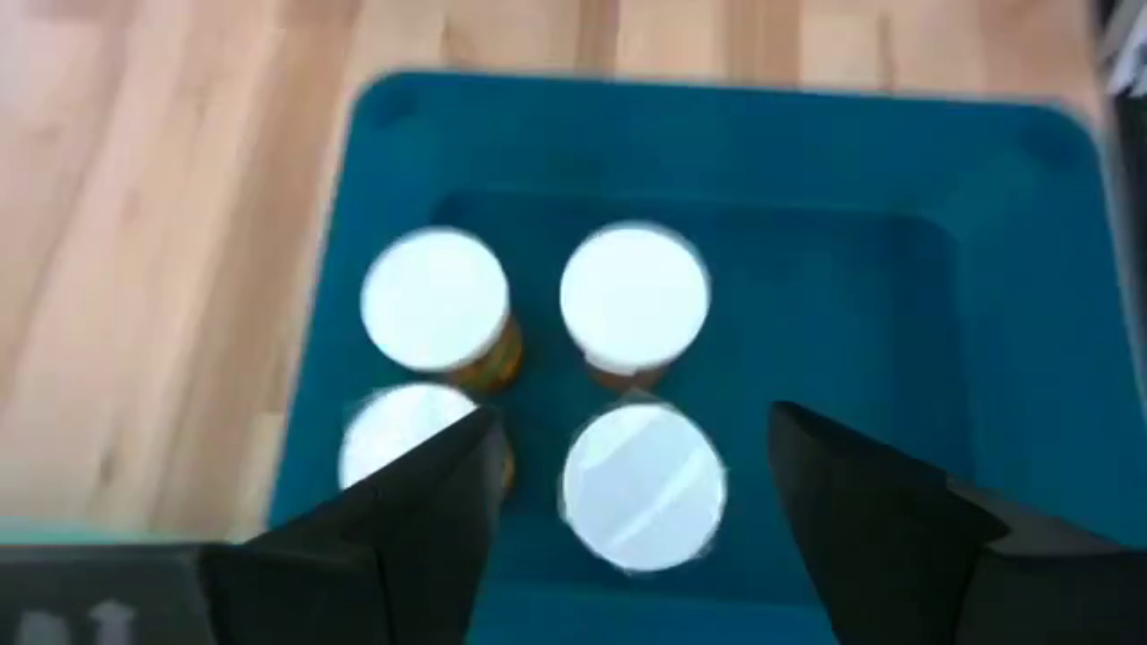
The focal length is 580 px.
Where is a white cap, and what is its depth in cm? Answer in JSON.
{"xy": [642, 475], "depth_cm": 16.4}
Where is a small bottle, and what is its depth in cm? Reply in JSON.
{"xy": [635, 278], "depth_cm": 17.9}
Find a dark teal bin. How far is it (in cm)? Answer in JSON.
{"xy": [889, 217], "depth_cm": 25.7}
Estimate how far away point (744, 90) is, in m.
0.201
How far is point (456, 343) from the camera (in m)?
0.175
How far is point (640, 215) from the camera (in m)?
0.261
